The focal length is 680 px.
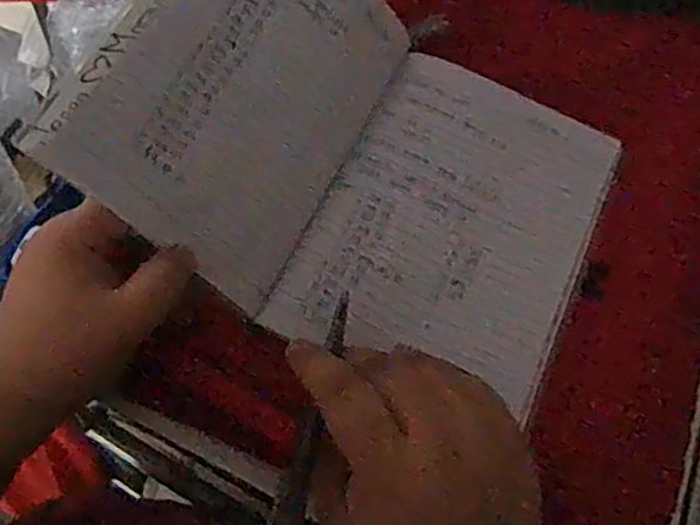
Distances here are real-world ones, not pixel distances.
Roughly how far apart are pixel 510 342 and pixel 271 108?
6.97 inches

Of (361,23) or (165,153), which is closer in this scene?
(165,153)

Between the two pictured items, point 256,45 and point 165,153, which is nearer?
point 165,153

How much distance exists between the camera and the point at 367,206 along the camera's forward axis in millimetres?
384

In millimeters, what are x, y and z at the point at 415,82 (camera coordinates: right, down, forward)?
(38, -111, 415)

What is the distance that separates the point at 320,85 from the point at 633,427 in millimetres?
238

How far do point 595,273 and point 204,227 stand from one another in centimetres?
21.5

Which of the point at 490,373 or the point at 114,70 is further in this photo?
the point at 490,373

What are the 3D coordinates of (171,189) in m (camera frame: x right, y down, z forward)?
(-0.087, -0.036, 0.322)

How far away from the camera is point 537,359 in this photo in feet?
1.218

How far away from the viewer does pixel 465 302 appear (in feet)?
1.245

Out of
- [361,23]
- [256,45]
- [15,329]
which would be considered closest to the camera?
[15,329]

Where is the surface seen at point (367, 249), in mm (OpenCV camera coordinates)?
(8, -9, 378)

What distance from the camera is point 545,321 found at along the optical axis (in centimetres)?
37.9

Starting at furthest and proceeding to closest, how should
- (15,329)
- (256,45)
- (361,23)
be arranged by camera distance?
(361,23) → (256,45) → (15,329)

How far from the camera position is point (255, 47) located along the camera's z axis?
13.99 inches

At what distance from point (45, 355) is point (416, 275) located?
19.5 centimetres

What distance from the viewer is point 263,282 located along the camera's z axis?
1.170ft

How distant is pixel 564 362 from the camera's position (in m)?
0.372

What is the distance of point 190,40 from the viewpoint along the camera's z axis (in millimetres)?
332

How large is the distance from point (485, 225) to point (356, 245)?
0.246 ft

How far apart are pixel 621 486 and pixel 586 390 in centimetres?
4.5

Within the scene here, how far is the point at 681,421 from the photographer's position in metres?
0.363
